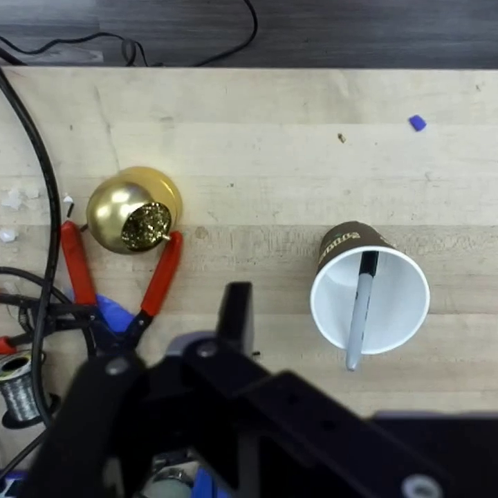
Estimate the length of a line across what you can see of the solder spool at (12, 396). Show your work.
Real span ≈ 6.9 cm
Edge pixels: (6, 355), (17, 428)
Span in pixels = sqrt((17 - 6)^2 + (428 - 355)^2) = 74 px
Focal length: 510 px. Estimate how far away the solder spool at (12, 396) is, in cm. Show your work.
Depth = focal length * real span / span in pixels = 510 * 6.9 / 74 = 47.6 cm
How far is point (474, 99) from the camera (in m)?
0.429
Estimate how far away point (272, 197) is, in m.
0.457
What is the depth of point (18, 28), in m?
1.198
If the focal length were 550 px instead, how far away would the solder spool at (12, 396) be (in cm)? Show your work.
Depth = focal length * real span / span in pixels = 550 * 6.9 / 74 = 51.3 cm
